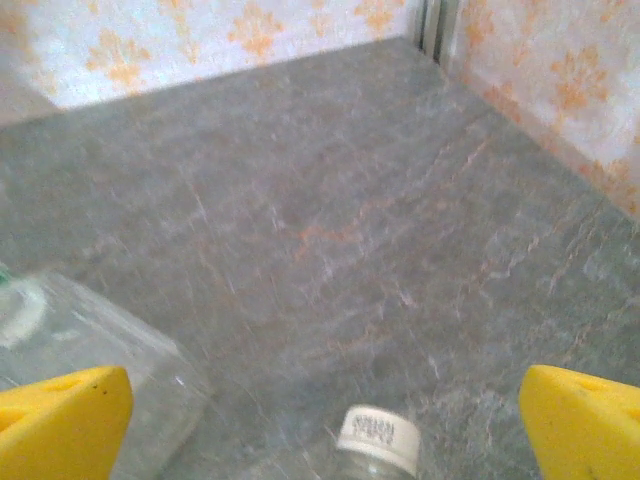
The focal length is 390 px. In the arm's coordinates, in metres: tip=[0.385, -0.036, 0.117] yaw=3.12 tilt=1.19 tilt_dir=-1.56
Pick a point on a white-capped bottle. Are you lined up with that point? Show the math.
White-capped bottle: pixel (378, 438)
Where the gripper would land, going straight down: (339, 451)
Gap right in the image ≈ 0.014 m
Gap up in the image ≈ 0.003 m
Image right, in the arm's axes = (cos(yaw), sin(yaw)) = (cos(3.12), sin(3.12)) = (-1.000, 0.022)
Image up, in the arm's axes = (-sin(yaw), cos(yaw)) = (-0.022, -1.000)
Move = gap right * image right + gap up * image up = 0.014 * (-1.000, 0.022) + 0.003 * (-0.022, -1.000) = (-0.014, -0.003) m
Goal = tip + move = (0.385, -0.036) + (-0.014, -0.003) = (0.371, -0.039) m
Distance to move = sqrt((-0.014)^2 + (-0.003)^2) = 0.014 m
Lined up (within 0.02 m)? 0.014 < 0.02, so yes
